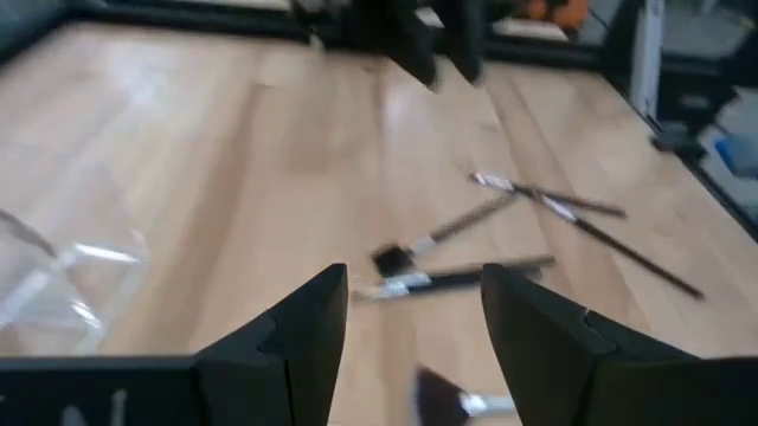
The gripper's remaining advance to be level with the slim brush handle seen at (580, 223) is 208 millimeters.
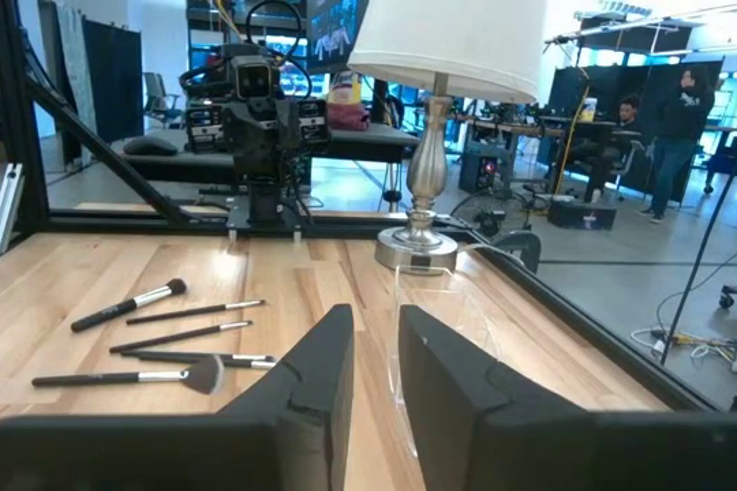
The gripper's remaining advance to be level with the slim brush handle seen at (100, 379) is 212 millimeters.
